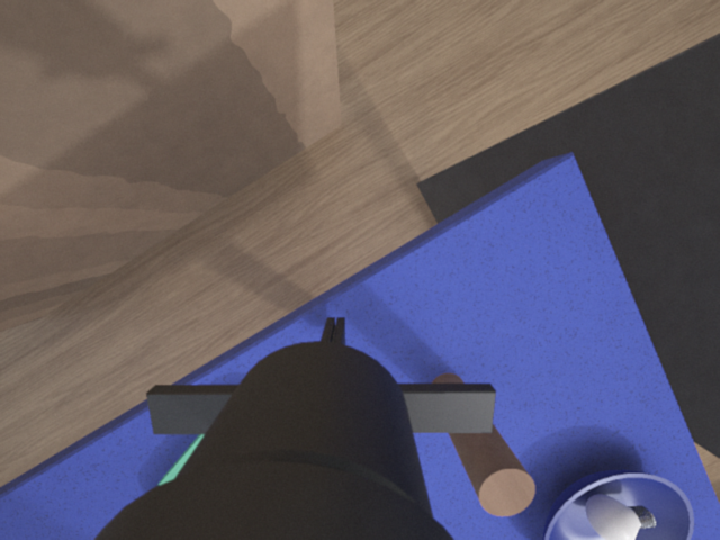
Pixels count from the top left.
Compare the bowl at column 628, row 492 with the cylinder at column 492, row 468: which one is closer to the camera?
[1] the cylinder
[2] the bowl

1

What's the range from the camera to the point at column 334, row 88?
[1] 43.0cm
[2] 68.8cm

2

How far from the camera would you say the bulb at column 617, row 518 is?
[1] 18.9cm
[2] 13.4cm

1

Give me the depth of the point at column 264, row 29.
[1] 39.5cm
[2] 26.5cm

1

between the point at column 522, row 252 and the point at column 159, row 287 which is further from camera
[1] the point at column 522, row 252
[2] the point at column 159, row 287

2

depth from camera for the point at column 646, row 221
[1] 14.4cm
[2] 30.7cm

2

Is the separation between the point at column 660, row 258 and the camera under 70cm?
[1] No
[2] Yes

2

